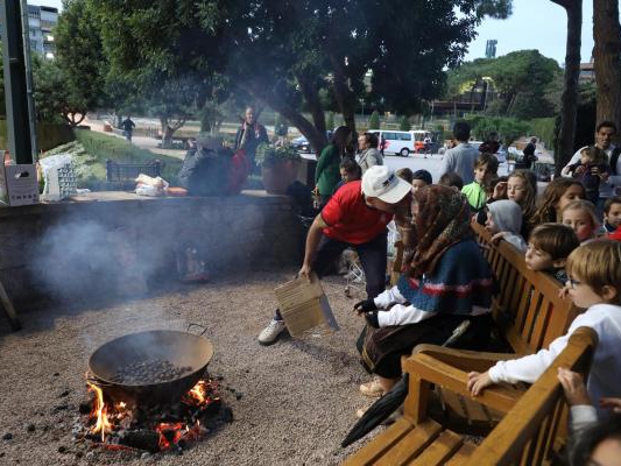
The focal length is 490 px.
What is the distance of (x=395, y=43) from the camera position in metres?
7.67

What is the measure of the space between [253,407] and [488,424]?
5.45 ft

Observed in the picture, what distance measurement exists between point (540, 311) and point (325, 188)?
404 cm

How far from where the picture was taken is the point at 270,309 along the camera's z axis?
513cm

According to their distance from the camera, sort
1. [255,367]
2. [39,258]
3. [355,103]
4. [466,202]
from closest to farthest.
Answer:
[466,202] < [255,367] < [39,258] < [355,103]

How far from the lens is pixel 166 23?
7.20 meters

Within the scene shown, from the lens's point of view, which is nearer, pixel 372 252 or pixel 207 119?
pixel 372 252

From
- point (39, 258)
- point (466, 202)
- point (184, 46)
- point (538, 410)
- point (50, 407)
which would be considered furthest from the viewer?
point (184, 46)

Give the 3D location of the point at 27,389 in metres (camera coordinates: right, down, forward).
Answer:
(-1.99, 1.10, 3.42)

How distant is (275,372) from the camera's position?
383 cm

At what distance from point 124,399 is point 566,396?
2.43 meters

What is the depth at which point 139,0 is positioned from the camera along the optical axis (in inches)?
291

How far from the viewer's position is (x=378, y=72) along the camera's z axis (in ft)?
27.8

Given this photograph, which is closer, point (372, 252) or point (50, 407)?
point (50, 407)

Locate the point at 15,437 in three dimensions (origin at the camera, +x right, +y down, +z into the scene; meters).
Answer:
(-1.76, 1.22, 2.91)

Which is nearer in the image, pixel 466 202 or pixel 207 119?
pixel 466 202

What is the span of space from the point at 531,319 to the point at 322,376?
1.72 metres

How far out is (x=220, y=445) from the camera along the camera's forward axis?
289 cm

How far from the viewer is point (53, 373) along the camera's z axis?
11.9 feet

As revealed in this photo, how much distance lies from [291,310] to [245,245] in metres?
2.61

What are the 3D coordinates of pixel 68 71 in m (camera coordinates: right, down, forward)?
(-12.89, -8.58, 25.86)

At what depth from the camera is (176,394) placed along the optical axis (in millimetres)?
2978

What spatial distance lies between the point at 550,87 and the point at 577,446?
246 ft
